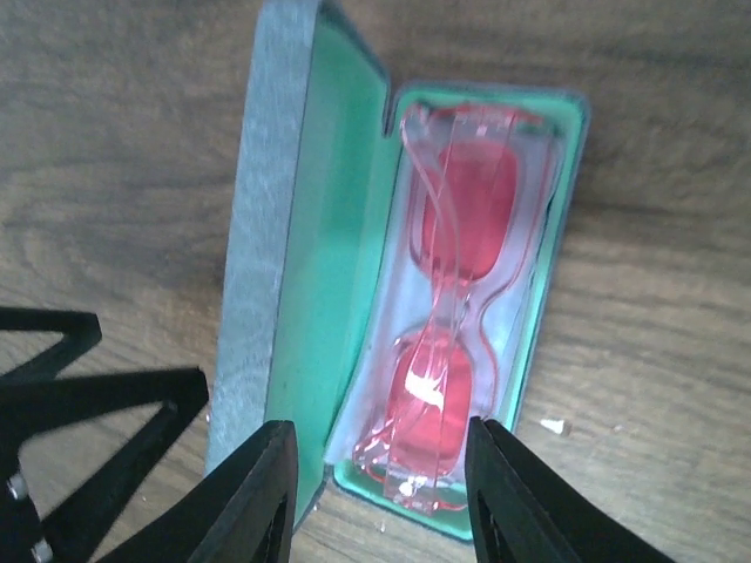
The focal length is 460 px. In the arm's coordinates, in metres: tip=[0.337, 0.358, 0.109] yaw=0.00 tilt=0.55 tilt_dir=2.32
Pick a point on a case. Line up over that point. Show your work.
Case: pixel (319, 192)
Spot straight below the gripper: (466, 365)
Offset right in the picture ≈ -0.029 m
Offset up in the picture ≈ 0.058 m
Picture right, in the arm's axes = (cos(yaw), sin(yaw)) = (cos(0.00), sin(0.00)) = (1.000, 0.000)
Picture up, in the arm's axes = (-sin(yaw), cos(yaw)) = (0.000, 1.000)
Move = offset right × picture right + offset up × picture up = -0.029 × (1.000, 0.000) + 0.058 × (0.000, 1.000) = (-0.029, 0.058) m
Target = tip + move = (0.337, 0.358) + (-0.029, 0.058) = (0.308, 0.416) m
Length of the move = √((-0.029)² + 0.058²) = 0.065 m
Lined up before moving (within 0.02 m)? 0.065 ≥ 0.02, so no
